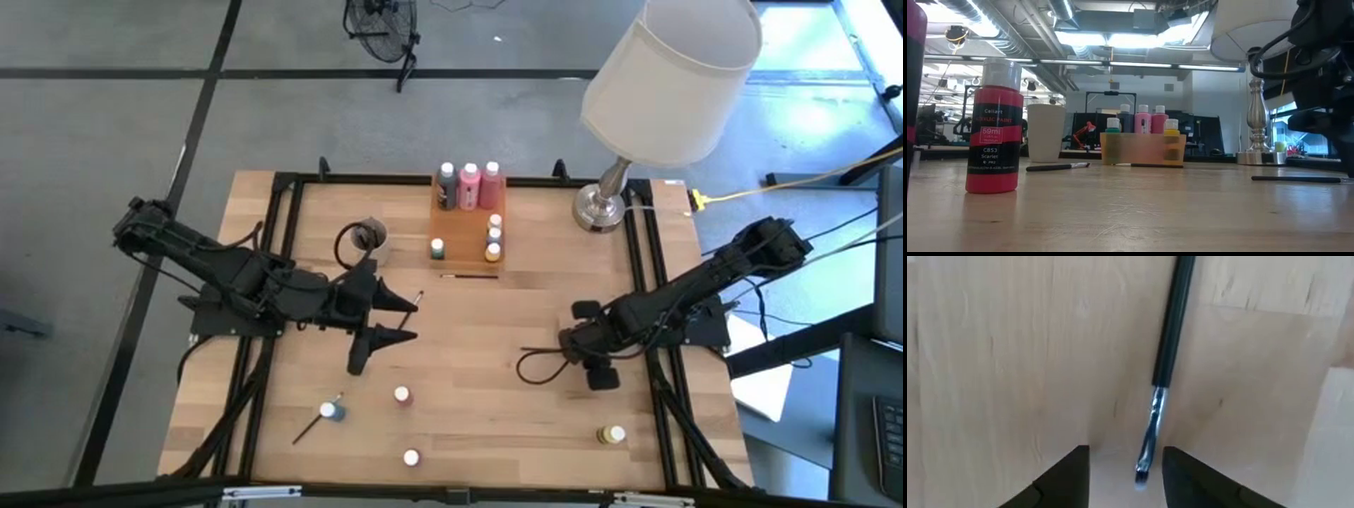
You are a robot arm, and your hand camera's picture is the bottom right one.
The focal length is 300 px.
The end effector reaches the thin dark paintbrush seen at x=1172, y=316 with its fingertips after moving 0 inches right, 2 inches up and 0 inches forward.
